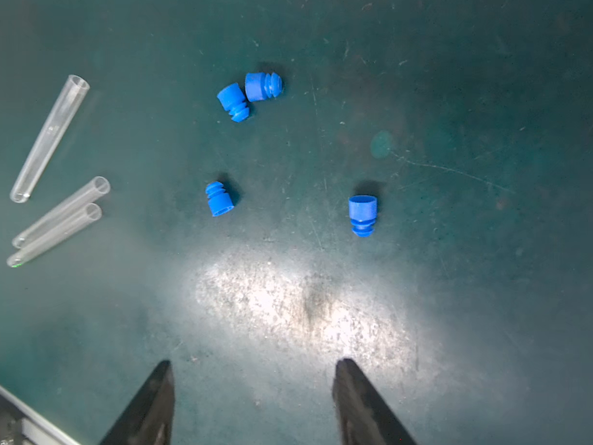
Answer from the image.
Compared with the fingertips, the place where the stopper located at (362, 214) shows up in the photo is higher.
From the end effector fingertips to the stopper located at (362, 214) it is 121mm.
